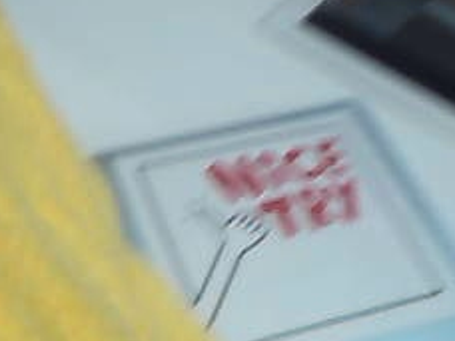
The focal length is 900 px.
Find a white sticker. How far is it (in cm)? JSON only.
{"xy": [274, 232], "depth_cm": 29.0}
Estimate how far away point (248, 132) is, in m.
0.316
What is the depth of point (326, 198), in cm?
30.0
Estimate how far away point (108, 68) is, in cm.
36.1
